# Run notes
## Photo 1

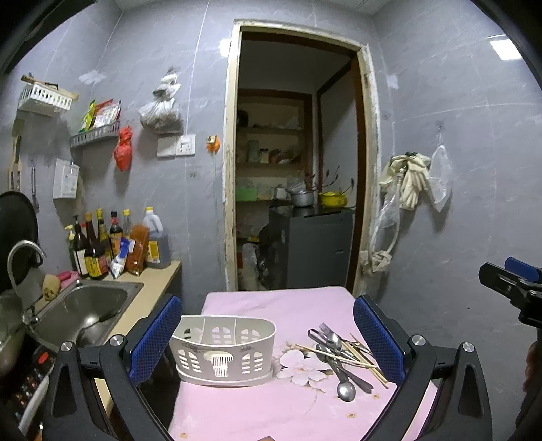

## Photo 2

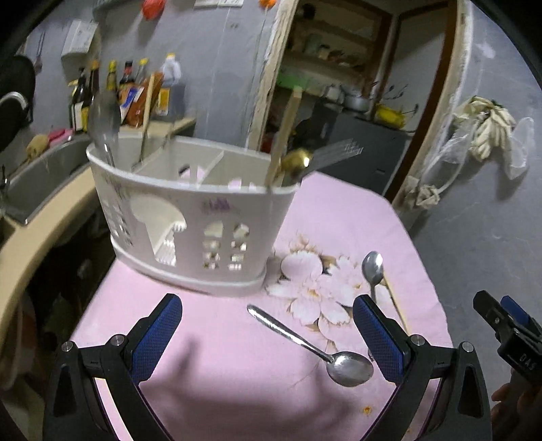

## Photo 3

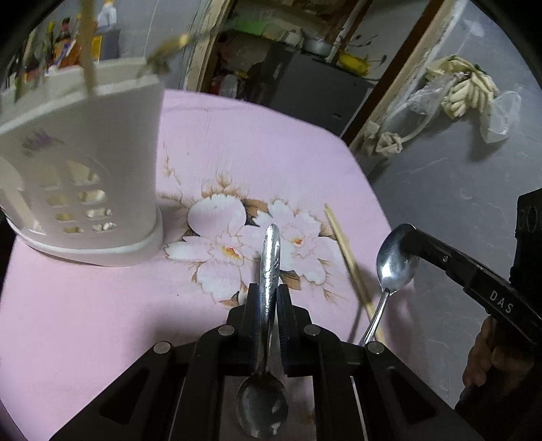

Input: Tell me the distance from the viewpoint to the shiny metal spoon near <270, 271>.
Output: 12.7 cm
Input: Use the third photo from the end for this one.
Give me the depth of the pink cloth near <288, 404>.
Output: 27.3 cm
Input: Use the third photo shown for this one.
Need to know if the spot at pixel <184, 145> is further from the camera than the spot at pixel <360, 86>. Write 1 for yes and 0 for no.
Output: 0
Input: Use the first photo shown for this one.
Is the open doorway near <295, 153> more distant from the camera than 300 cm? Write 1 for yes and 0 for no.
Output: 0
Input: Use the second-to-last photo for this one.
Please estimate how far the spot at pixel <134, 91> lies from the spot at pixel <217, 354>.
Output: 80.6 cm
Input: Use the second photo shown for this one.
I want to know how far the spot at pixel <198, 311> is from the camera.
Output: 18.6 cm
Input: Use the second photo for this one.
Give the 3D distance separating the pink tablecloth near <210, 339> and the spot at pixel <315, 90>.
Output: 203.6 cm
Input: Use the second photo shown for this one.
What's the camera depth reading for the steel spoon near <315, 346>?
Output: 17.9 cm
